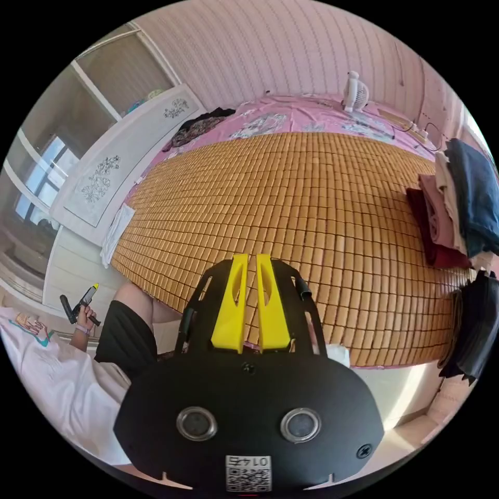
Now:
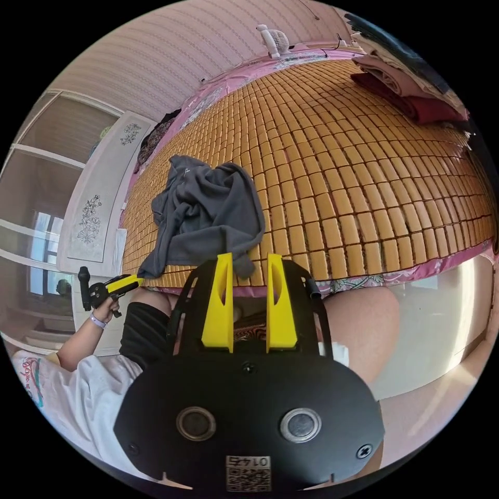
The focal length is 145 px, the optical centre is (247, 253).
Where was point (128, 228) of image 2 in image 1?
[137, 211]
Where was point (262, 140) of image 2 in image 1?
[311, 227]
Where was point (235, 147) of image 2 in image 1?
[284, 215]
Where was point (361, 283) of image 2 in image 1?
hidden
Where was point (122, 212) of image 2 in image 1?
[134, 186]
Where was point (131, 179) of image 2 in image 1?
[157, 155]
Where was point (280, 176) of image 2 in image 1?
[313, 276]
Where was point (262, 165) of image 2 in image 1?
[302, 254]
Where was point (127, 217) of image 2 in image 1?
[138, 195]
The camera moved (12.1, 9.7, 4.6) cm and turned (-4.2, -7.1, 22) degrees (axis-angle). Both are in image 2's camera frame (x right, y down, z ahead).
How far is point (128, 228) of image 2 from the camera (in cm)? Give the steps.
Match in image 1: (137, 211)
Lens distortion: too large to triangulate
Depth ≈ 72.4 cm
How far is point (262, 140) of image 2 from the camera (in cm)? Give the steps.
Match in image 1: (311, 227)
Lens distortion: too large to triangulate
Depth ≈ 25.8 cm
